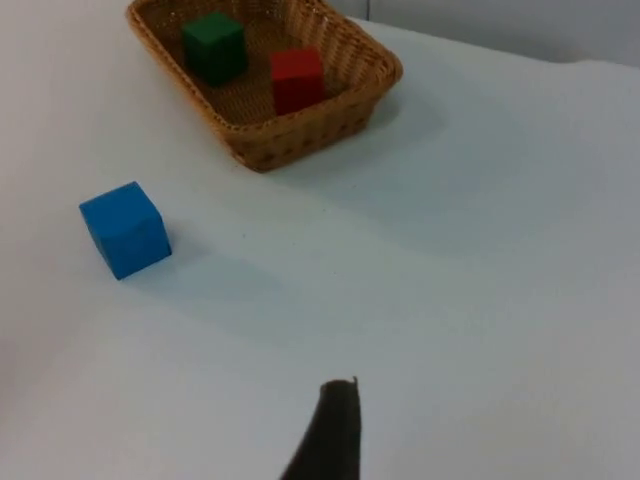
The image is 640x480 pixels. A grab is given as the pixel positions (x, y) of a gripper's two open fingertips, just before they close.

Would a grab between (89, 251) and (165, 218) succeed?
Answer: Yes

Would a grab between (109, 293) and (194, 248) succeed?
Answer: No

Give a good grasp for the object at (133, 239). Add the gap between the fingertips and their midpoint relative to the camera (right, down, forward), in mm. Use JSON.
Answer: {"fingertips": [[86, 254], [168, 217]], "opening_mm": 72, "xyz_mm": [-158, -18, 509]}

